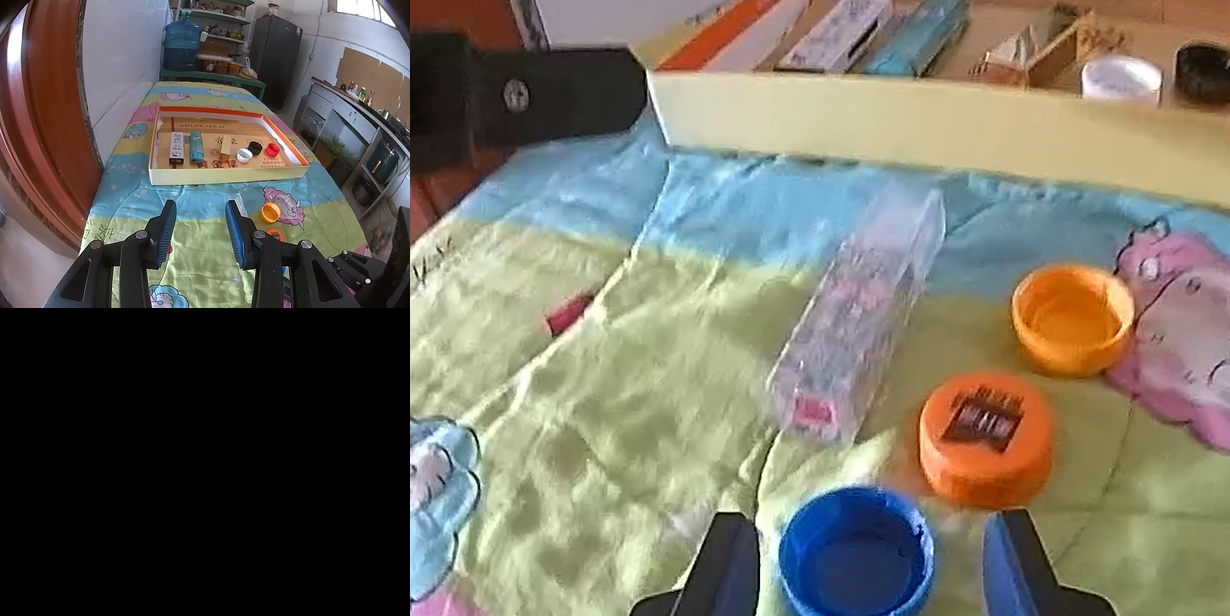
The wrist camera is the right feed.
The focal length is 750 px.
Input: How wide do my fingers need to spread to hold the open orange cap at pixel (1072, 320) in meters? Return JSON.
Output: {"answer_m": 0.032}
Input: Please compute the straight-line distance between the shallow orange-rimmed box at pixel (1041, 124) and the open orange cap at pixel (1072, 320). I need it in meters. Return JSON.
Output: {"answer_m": 0.072}
